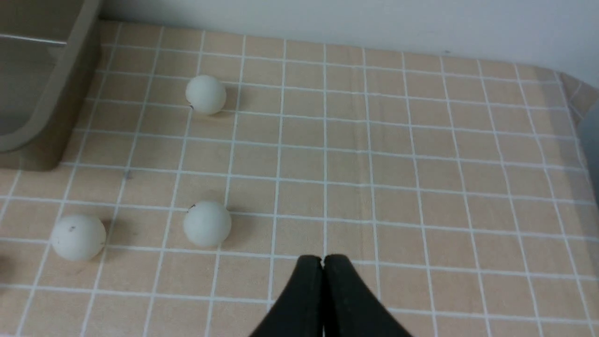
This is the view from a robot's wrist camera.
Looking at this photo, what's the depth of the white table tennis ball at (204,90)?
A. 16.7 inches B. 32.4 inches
A
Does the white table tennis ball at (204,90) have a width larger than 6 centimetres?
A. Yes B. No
B
